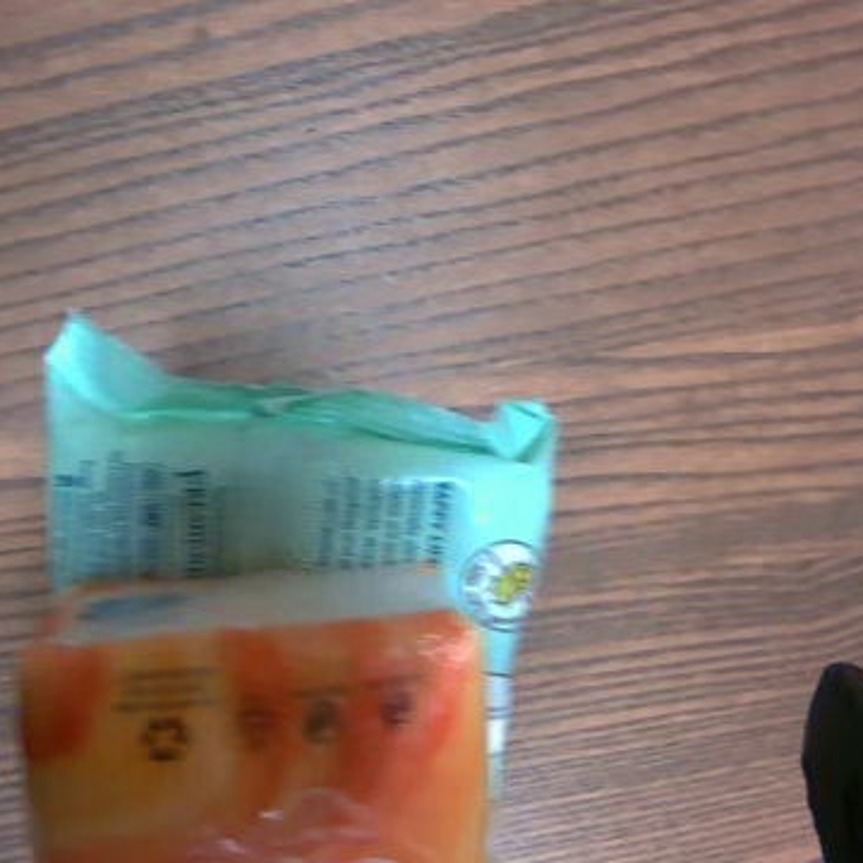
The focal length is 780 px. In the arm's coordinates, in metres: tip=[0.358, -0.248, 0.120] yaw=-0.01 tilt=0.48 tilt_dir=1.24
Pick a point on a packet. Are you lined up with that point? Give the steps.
Packet: at (216, 478)
Spot straight below the gripper: (372, 708)
Gap right in the picture: about -0.019 m
Gap up in the picture: about 0.027 m
Picture right, in the arm's axes = (cos(yaw), sin(yaw)) = (cos(-0.01), sin(-0.01)) = (1.000, -0.010)
Picture up, in the arm's axes = (-sin(yaw), cos(yaw)) = (0.010, 1.000)
Move = gap right * picture right + gap up * picture up = -0.019 * (1.000, -0.010) + 0.027 * (0.010, 1.000) = (-0.019, 0.027) m
Target = tip + move = (0.358, -0.248) + (-0.019, 0.027) = (0.339, -0.221) m
Length of the move = sqrt((-0.019)^2 + 0.027^2) = 0.033 m
Lined up (within 0.02 m)? 0.033 >= 0.02, so no
